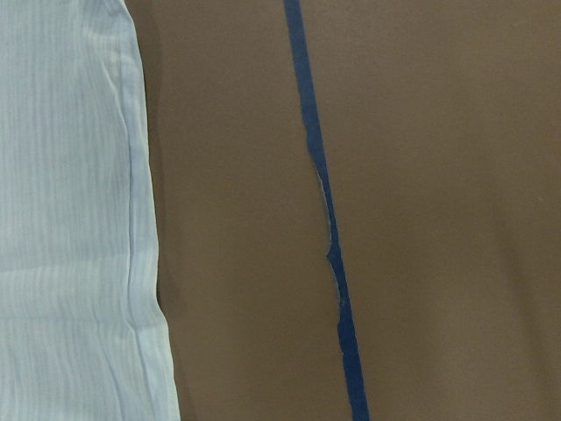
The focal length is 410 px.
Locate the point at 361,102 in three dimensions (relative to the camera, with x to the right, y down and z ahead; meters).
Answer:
(0.049, -0.065, 0.246)

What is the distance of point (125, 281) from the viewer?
0.796 ft

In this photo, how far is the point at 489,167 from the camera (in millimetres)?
237

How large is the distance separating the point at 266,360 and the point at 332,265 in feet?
0.224

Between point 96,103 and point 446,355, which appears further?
point 96,103

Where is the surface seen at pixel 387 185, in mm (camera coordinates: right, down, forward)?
(63, -14, 241)

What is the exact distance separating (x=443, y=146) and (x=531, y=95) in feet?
0.196

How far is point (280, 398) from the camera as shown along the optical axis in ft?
0.771

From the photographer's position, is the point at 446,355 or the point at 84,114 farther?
the point at 84,114

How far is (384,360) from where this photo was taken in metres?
0.232

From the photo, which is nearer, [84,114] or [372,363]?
[372,363]

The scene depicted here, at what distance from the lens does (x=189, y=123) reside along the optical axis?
254mm

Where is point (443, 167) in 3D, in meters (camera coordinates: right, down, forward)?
(0.095, -0.024, 0.239)

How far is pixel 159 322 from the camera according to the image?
0.242m

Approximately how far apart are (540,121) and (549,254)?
0.255ft

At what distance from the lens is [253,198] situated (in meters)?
0.246

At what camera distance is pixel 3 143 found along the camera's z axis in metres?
0.260

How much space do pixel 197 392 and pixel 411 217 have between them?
163 mm

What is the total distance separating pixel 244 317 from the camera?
24.1 cm

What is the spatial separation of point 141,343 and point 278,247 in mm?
99

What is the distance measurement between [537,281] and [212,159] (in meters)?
0.202
